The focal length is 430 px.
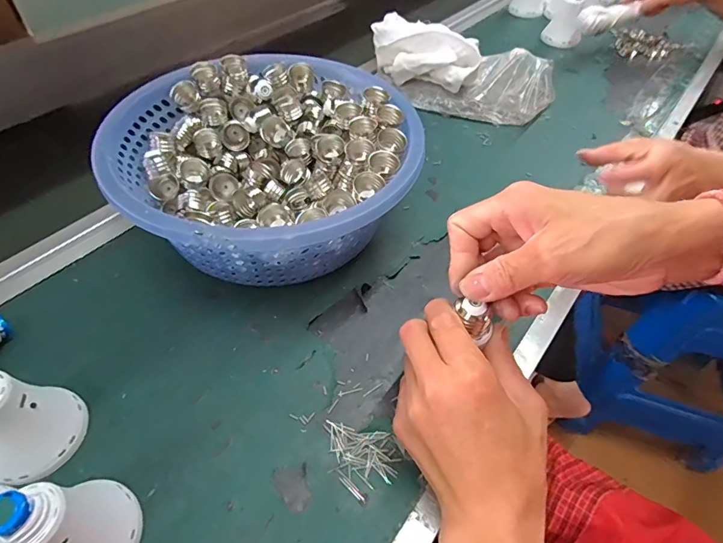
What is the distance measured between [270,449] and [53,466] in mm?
142

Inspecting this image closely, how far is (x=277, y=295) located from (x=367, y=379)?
0.114 meters

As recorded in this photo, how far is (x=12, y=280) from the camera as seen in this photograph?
0.386m

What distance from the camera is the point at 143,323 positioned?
0.375 meters

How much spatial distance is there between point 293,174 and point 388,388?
0.745ft

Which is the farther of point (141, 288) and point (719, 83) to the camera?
point (719, 83)

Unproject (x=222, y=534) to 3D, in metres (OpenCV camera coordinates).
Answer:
(-0.086, 0.164, 0.268)

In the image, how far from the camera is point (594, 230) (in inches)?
9.00

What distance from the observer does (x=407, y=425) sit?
260 mm

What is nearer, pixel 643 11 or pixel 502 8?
pixel 643 11

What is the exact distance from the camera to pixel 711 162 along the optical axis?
38.7 centimetres

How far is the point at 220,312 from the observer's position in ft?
1.250

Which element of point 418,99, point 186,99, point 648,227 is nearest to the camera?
point 648,227

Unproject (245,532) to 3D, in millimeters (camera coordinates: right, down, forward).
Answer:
(-73, 164, 270)

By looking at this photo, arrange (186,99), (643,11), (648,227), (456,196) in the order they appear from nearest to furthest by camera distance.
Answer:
(648,227) → (186,99) → (456,196) → (643,11)

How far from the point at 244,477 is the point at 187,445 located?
5.0 cm

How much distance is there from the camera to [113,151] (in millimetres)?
368

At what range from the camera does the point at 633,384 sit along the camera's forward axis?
3.008 ft

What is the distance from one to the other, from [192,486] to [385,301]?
0.205 metres

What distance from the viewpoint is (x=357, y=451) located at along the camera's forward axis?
304 millimetres

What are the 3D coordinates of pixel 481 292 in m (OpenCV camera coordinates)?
(0.077, 0.013, 0.274)

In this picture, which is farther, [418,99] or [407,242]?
[418,99]

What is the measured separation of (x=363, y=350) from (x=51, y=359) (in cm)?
25.2
